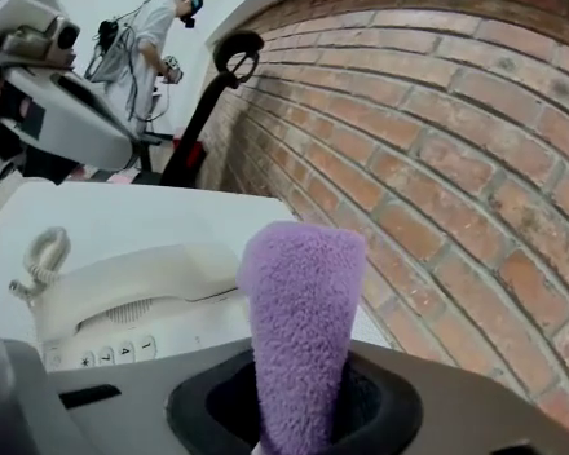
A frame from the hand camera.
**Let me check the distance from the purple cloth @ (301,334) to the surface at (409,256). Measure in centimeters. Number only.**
27.2

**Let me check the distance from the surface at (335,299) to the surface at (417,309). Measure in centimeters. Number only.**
27.4

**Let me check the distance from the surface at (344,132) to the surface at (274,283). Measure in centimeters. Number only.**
39.1

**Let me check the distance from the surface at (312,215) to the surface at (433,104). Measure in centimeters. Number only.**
31.4

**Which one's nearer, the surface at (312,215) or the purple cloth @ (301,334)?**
purple cloth @ (301,334)

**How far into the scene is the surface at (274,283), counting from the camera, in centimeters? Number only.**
6.1

